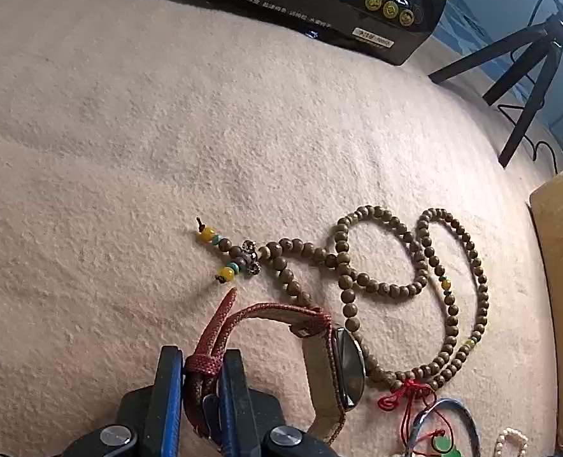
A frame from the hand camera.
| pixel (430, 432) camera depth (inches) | 6.8 |
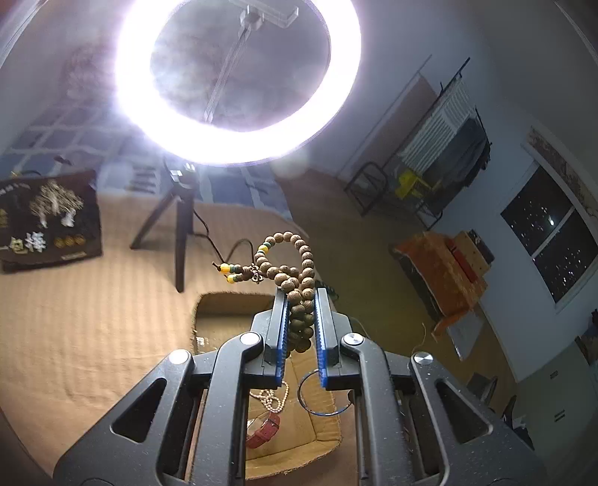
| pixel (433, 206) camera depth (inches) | 90.3 |
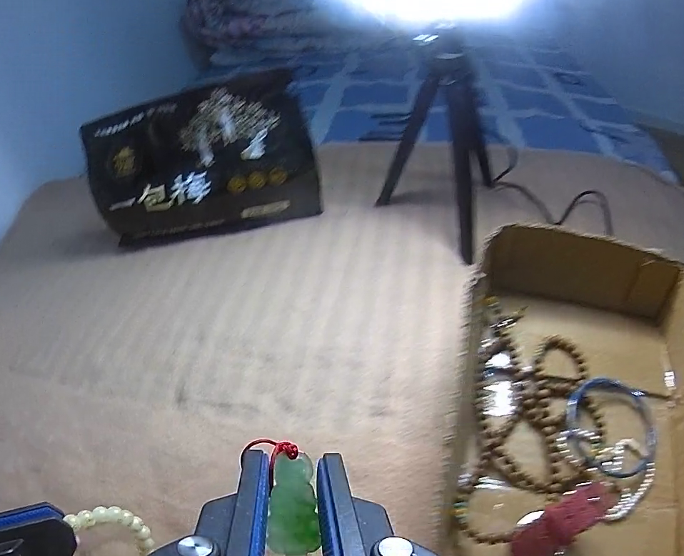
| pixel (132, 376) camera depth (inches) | 12.8 |
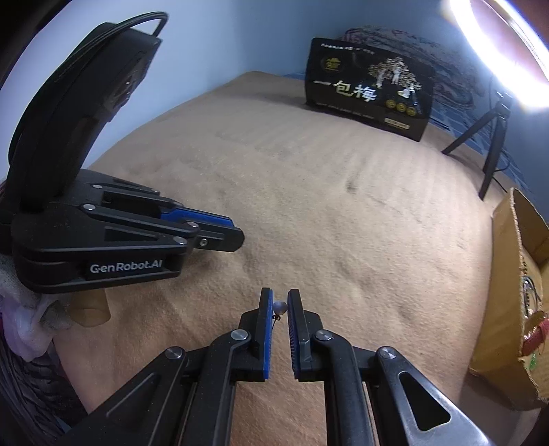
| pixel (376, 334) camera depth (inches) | 5.2 |
